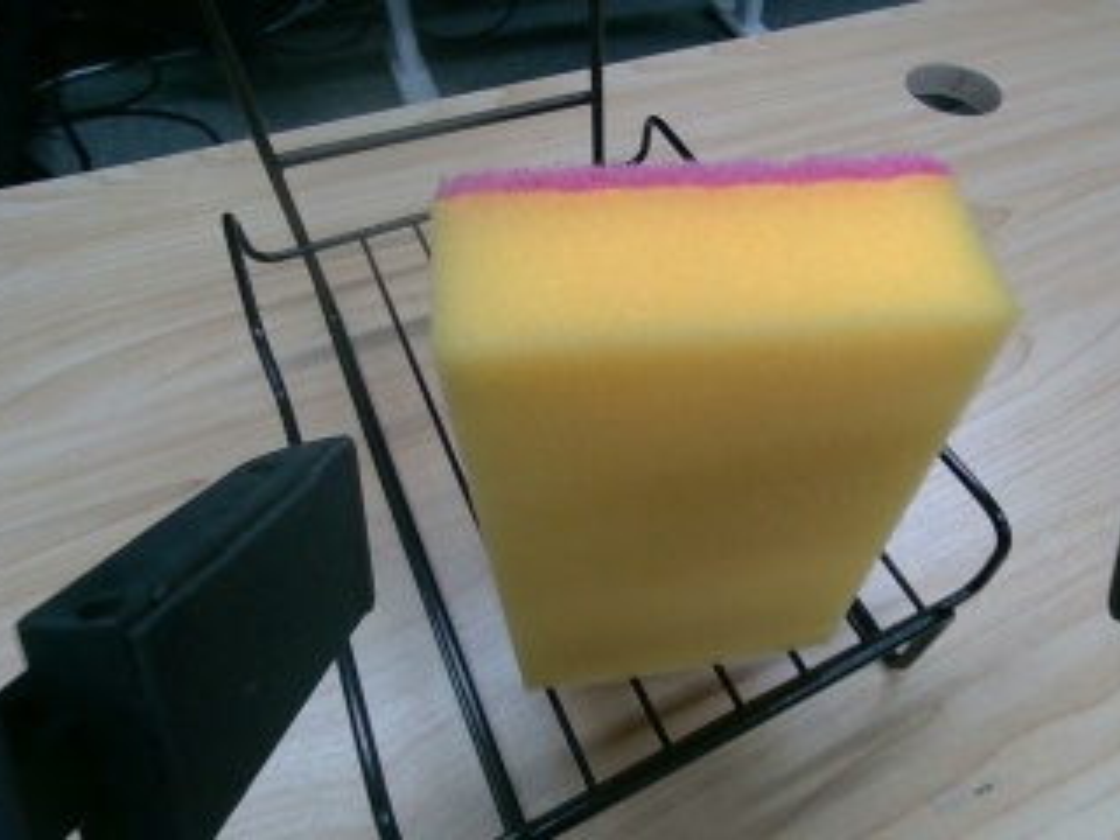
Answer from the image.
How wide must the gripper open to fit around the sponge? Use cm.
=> 6.7
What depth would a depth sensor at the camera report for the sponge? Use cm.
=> 8.7
